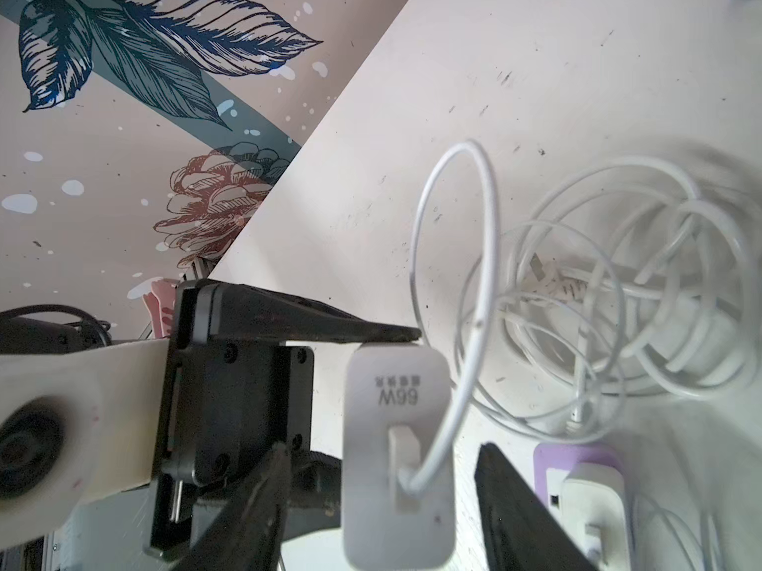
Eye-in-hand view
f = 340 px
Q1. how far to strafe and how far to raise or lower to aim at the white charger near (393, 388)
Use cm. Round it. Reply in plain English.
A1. The gripper is lined up with the white charger near (393, 388) once it moves 0 centimeters to the right and 2 centimeters up.

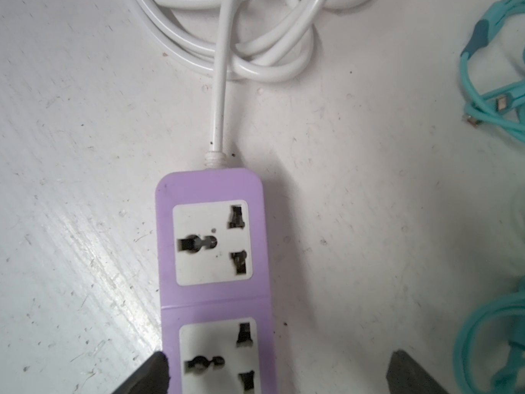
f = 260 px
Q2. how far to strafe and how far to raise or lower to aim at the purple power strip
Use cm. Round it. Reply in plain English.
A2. The gripper is lined up with the purple power strip once it moves 3 centimeters to the left and 0 centimeters up.

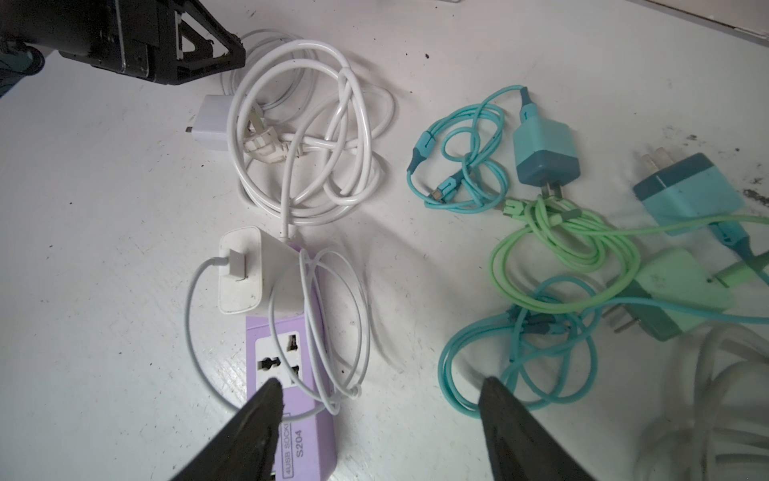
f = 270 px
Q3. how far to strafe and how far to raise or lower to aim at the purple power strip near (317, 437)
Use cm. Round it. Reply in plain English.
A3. The gripper is lined up with the purple power strip near (317, 437) once it moves 4 centimeters to the left and 10 centimeters down.

